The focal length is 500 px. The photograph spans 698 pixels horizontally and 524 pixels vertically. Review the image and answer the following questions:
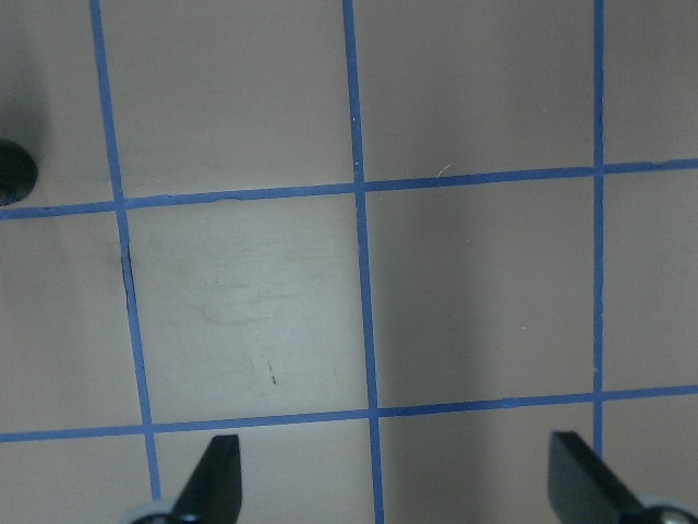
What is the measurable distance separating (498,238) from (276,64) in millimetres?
279

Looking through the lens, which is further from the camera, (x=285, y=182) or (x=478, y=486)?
(x=478, y=486)

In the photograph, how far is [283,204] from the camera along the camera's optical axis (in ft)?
1.658

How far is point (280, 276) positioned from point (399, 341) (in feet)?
0.460

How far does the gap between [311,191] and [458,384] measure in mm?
254

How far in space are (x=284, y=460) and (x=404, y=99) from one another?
0.395m

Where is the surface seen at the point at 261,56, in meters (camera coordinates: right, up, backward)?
(-0.089, 0.197, -0.486)

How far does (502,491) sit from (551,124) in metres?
0.391

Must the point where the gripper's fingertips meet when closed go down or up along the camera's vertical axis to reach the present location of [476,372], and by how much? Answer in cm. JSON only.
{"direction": "down", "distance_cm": 5.9}

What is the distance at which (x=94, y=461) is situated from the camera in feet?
1.769

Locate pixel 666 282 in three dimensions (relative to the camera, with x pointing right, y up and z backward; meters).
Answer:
(0.324, -0.022, -0.521)

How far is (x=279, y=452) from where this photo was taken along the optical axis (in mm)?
541

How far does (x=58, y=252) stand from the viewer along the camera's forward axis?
50.9 centimetres

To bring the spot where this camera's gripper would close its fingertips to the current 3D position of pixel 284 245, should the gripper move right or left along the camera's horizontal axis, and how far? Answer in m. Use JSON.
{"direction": "left", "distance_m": 0.083}

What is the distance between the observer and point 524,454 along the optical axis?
21.45 inches

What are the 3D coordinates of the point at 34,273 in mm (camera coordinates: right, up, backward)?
(-325, -13, -511)

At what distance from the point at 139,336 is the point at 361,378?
0.235m

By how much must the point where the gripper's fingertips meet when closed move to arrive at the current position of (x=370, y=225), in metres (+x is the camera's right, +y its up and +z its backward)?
(0.005, 0.094, -0.349)

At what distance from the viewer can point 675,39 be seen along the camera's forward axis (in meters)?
0.489

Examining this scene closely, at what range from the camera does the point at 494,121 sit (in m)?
0.497

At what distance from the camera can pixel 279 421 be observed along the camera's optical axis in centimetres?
53.6

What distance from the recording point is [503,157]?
50.2cm

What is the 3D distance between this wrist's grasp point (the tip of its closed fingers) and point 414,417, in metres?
0.396

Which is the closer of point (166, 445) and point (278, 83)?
point (278, 83)

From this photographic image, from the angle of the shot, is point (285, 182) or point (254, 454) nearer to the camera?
point (285, 182)
